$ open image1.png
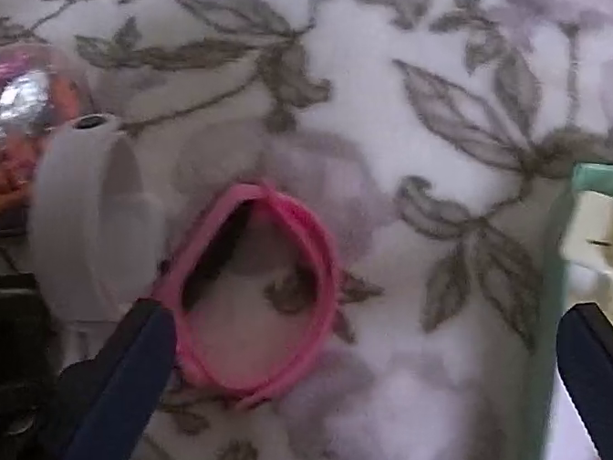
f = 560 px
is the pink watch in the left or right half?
Left
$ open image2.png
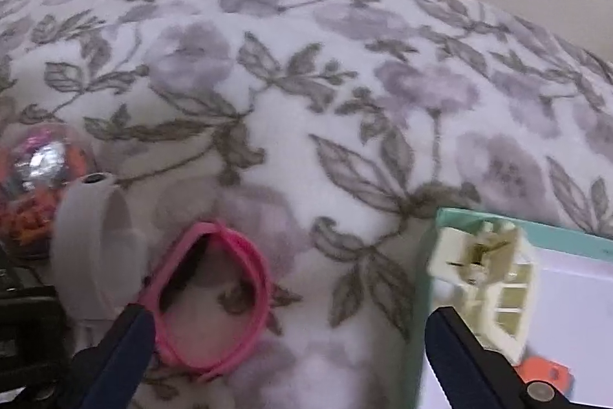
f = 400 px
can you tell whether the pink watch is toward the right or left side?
Left
